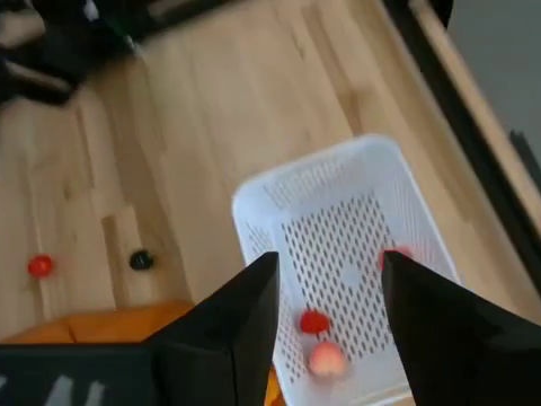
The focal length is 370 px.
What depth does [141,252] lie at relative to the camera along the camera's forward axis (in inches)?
15.90

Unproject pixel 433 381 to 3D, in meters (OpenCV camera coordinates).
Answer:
(0.033, 0.037, 0.072)

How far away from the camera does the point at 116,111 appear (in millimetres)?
488

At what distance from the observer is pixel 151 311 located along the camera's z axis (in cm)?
39.7

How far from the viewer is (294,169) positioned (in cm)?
31.9

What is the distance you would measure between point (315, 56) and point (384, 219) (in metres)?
0.214

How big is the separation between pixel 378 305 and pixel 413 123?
0.193m

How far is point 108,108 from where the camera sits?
0.492 m

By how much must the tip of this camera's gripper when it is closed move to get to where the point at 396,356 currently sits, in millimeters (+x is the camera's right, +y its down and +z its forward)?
(95, 122, 218)

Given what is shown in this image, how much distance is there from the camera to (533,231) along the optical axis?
310 mm

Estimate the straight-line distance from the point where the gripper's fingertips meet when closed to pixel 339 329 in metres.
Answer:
0.261

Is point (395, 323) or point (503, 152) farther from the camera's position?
point (503, 152)

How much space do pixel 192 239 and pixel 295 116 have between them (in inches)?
7.12

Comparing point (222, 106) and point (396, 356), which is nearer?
point (396, 356)

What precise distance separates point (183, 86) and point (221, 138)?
0.310 feet

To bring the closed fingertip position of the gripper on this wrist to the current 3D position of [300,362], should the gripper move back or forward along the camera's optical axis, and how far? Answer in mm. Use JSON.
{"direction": "forward", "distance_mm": 205}

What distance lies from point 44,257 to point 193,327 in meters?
0.447

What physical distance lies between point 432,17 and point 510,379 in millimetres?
447

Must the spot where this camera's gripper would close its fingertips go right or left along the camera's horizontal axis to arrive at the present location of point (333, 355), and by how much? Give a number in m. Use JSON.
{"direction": "right", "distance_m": 0.036}

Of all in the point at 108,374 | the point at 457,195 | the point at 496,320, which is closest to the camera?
the point at 108,374

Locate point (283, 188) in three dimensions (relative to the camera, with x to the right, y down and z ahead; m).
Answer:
(0.013, -0.013, 0.342)

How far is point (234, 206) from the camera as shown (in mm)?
313

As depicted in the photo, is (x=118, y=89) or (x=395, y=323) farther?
(x=118, y=89)

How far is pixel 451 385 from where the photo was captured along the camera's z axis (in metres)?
0.065

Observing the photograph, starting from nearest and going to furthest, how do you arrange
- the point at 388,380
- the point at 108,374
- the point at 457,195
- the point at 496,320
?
the point at 108,374 → the point at 496,320 → the point at 388,380 → the point at 457,195

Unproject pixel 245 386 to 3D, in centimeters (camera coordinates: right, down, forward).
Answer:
(-0.4, 3.4, 6.7)

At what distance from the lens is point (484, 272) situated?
0.325 m
